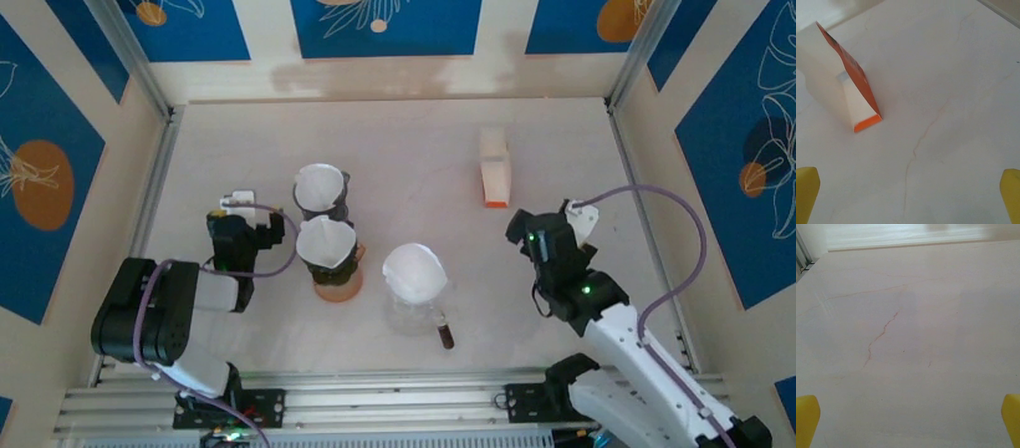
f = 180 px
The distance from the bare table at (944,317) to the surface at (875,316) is 93 millimeters.
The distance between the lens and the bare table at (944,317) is 239 millimeters.
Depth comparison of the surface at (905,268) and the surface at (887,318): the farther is the surface at (905,268).
